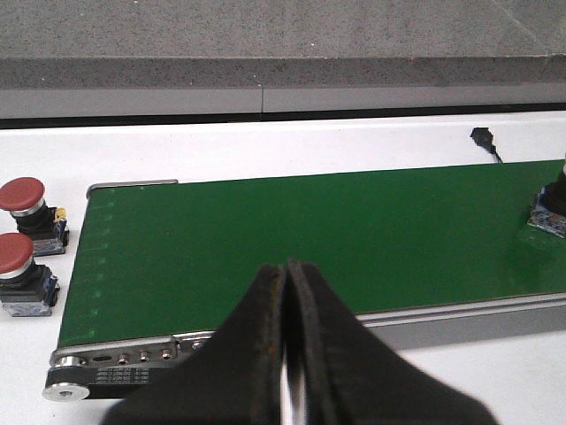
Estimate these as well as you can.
Q: In this picture, how far from the camera is pixel x=376, y=356? (in centimetres) Leave out the unit.
A: 7
Q: What's the spatial distance between pixel x=345, y=221 and pixel x=370, y=298? (in centimetres) Leave out the unit.
A: 8
Q: Which is nearer in depth, pixel x=370, y=298 or pixel x=345, y=221?
A: pixel x=370, y=298
Q: Measure pixel x=554, y=114 to pixel x=288, y=100, straight line. (in centimetres) Leave out the unit.
A: 39
Q: Could you work out the distance between pixel x=222, y=221 and pixel x=321, y=231? (in centimetres) Leave out the unit.
A: 9
Q: I want to know how far pixel x=288, y=100 is from the camera. (in centimetres) Leave out the unit.
A: 58
Q: What's the distance to pixel x=222, y=221 from the camera position? (in centimetres) Leave out the unit.
A: 37
Q: Identify whichever of pixel x=554, y=114 and pixel x=321, y=231 lies farther from the camera.
A: pixel x=554, y=114
